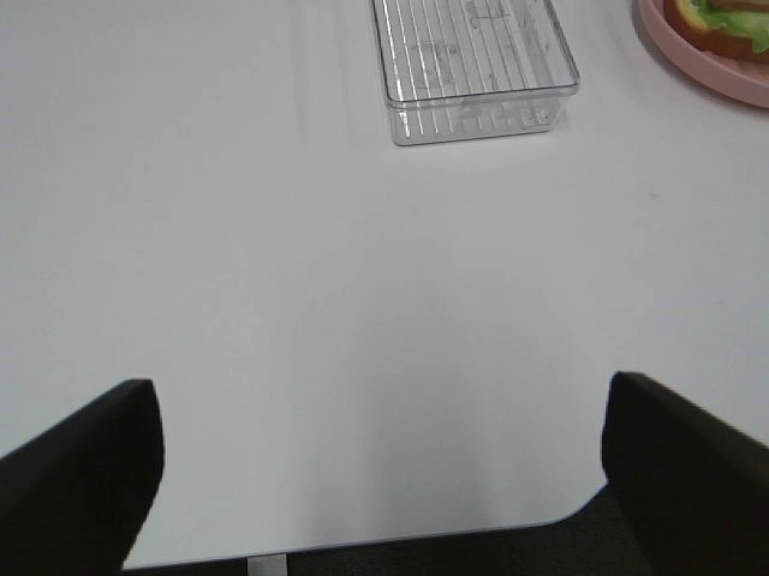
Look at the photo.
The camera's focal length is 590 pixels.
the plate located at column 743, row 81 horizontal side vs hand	Right
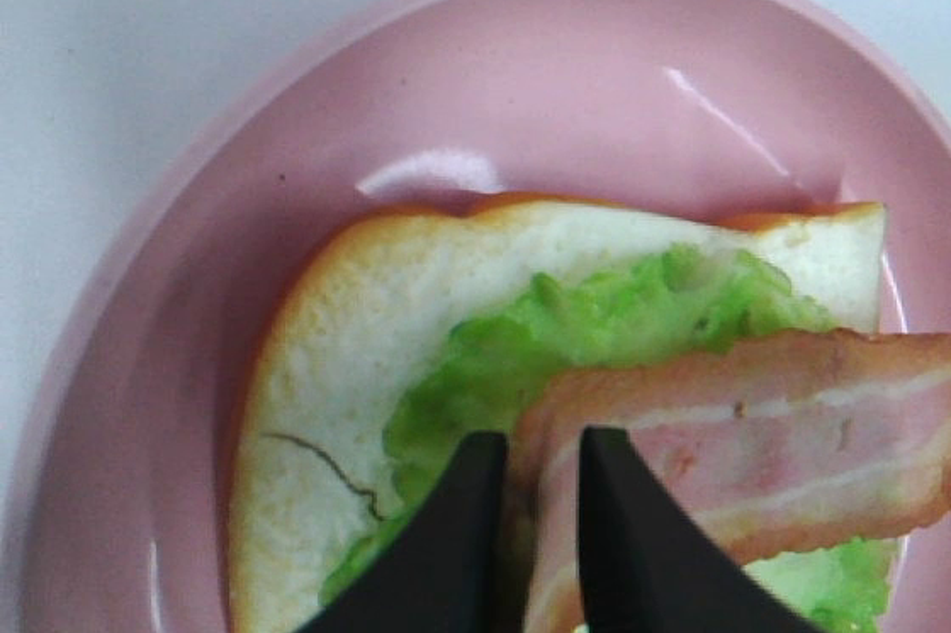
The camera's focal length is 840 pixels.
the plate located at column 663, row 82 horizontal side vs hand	Right
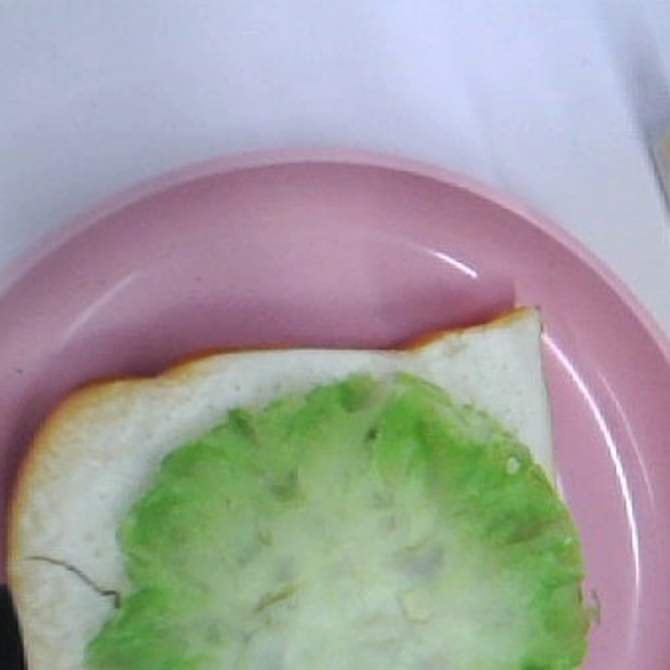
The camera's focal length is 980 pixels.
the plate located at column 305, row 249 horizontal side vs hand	Left
